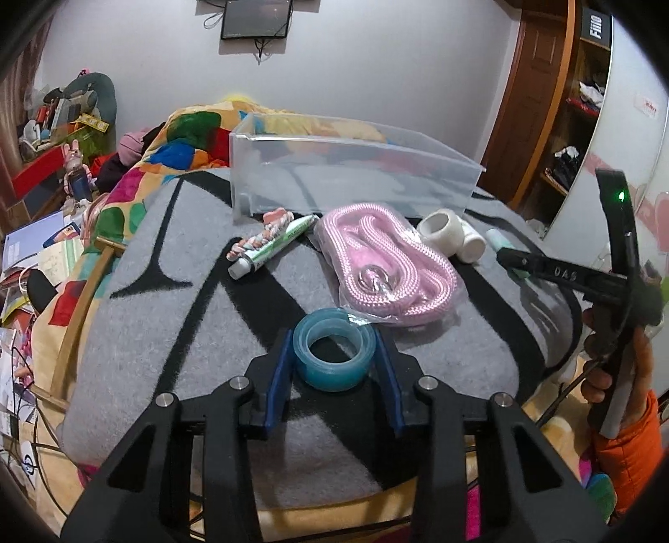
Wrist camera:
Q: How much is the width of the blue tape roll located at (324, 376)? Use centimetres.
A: 3.7 cm
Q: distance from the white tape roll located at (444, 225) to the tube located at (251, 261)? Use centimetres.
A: 15.5 cm
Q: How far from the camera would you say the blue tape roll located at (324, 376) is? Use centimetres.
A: 10.3 cm
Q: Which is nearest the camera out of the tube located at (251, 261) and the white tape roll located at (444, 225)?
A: The tube
